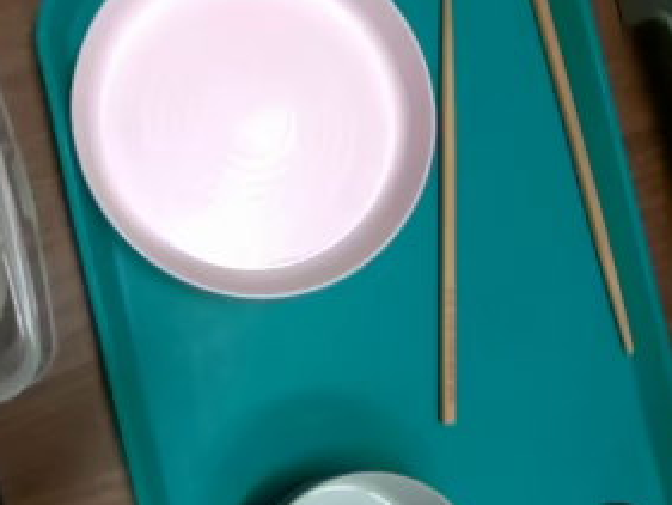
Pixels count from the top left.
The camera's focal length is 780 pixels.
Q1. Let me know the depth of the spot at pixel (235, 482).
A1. About 394 mm

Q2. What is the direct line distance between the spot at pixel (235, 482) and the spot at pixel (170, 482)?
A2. About 33 mm

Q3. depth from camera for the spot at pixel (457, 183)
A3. About 446 mm

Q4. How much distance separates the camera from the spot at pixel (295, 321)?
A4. About 410 mm

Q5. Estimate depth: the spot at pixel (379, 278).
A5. About 427 mm

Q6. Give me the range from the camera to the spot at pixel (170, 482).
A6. About 384 mm

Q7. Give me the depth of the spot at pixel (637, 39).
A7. About 491 mm

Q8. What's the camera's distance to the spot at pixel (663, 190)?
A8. About 491 mm

